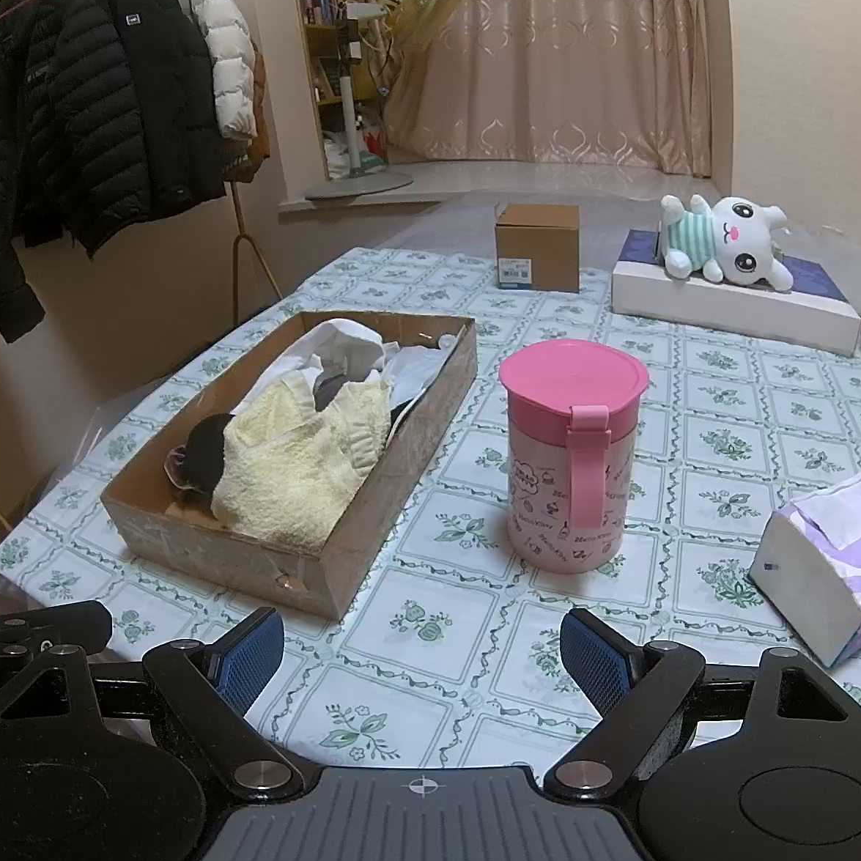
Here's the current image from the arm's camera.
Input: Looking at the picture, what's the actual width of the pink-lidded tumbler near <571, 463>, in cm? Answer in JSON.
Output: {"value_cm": 7.7}
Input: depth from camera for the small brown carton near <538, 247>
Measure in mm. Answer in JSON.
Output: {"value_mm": 719}
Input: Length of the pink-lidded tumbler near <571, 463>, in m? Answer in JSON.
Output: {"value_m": 0.154}
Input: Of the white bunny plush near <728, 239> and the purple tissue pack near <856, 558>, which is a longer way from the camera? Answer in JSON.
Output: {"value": "white bunny plush"}
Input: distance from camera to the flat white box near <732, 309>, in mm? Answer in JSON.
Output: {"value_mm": 602}
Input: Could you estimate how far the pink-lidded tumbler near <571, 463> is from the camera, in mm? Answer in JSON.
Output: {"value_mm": 300}
